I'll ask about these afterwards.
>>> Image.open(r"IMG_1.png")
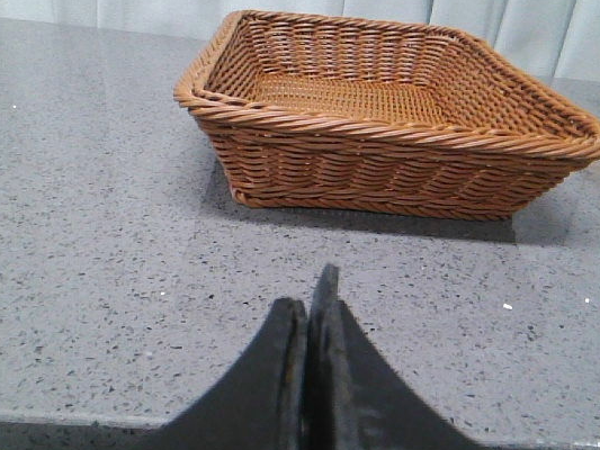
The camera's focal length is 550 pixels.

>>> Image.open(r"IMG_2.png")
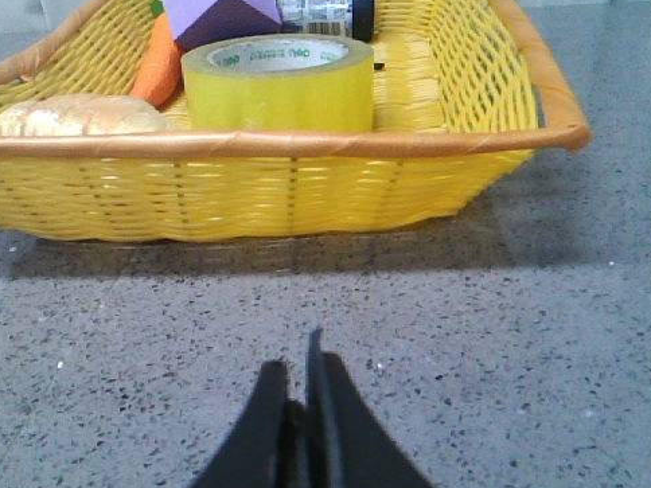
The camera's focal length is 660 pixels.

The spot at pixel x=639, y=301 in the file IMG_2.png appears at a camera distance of 25.7 centimeters.
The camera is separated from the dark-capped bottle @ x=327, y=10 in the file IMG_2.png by 52.9 centimeters.
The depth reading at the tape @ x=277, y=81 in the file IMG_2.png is 33.4 centimeters.
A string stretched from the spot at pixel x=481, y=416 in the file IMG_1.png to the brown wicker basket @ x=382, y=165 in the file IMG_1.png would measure 13.8 centimeters.
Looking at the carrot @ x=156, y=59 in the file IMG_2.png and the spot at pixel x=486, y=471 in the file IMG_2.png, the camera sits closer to the spot at pixel x=486, y=471 in the file IMG_2.png.
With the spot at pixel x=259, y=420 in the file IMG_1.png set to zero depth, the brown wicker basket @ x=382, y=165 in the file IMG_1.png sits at 22.1 centimeters.
